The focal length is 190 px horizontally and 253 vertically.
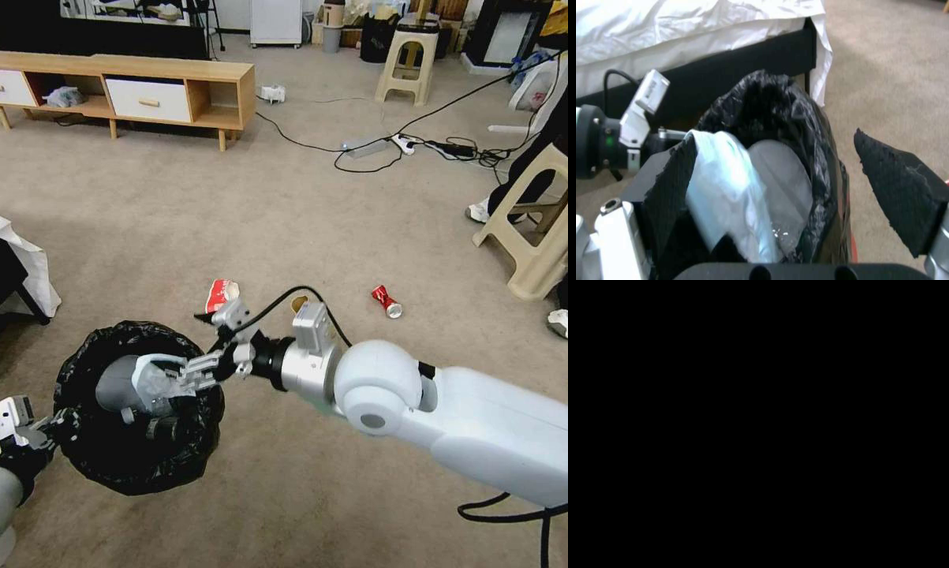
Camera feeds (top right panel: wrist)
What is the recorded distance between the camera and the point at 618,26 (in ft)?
2.095

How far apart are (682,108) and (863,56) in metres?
1.208

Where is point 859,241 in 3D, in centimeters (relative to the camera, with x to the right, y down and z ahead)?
(29.3, 22.9, 56.9)

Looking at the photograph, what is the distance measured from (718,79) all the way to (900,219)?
31.04 inches

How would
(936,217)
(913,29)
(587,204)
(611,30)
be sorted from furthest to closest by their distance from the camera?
(913,29) > (587,204) > (611,30) > (936,217)

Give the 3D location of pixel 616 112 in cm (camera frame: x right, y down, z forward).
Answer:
(-58.9, -8.4, 75.9)

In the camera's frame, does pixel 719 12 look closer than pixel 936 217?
No

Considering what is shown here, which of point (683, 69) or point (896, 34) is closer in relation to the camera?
point (683, 69)

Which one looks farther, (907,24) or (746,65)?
(907,24)

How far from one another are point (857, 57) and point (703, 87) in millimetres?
1092

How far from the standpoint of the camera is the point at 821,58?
0.869m

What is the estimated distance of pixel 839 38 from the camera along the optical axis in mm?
1586

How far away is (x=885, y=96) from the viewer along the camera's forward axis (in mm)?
993

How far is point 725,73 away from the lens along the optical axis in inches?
31.36

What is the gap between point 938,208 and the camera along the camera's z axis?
0.224 ft

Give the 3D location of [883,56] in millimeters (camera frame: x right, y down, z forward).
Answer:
(815, -428, 1268)

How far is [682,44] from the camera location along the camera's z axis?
2.344ft

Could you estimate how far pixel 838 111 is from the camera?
97.7 cm

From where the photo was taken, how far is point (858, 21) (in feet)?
5.786

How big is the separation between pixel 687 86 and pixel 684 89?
1.6 cm

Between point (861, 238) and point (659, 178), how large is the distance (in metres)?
0.641

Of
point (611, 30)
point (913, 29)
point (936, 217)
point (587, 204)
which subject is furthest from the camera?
point (913, 29)

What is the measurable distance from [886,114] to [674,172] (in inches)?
40.74
